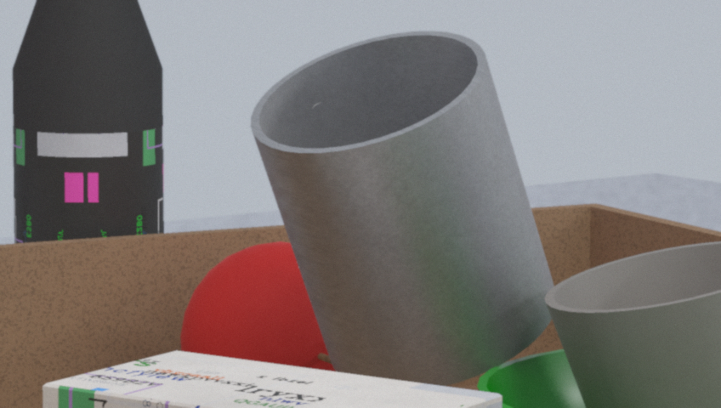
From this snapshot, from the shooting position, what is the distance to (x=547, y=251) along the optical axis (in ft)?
3.972

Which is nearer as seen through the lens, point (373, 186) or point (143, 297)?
point (373, 186)

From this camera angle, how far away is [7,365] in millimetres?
1104

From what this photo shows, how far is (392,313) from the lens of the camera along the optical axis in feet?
3.132

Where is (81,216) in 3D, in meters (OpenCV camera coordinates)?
(-0.110, 0.005, 1.129)

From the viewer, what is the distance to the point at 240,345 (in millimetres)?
1059

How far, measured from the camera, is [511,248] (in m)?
0.961

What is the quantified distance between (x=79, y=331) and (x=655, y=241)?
0.240 meters

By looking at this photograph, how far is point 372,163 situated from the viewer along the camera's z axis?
3.043 feet

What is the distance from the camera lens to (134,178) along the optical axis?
44.68 inches

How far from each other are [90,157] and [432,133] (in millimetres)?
236

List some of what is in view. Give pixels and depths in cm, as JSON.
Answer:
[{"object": "mug", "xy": [405, 207], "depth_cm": 93.5}]

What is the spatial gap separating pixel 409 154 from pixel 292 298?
0.489ft

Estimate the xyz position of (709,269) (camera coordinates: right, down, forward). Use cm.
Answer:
(11.9, 2.2, 97.7)

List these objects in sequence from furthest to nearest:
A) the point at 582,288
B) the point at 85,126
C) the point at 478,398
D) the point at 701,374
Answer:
the point at 85,126, the point at 582,288, the point at 701,374, the point at 478,398

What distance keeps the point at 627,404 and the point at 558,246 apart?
0.962 ft

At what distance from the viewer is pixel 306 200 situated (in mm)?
945

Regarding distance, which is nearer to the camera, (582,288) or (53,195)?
(582,288)
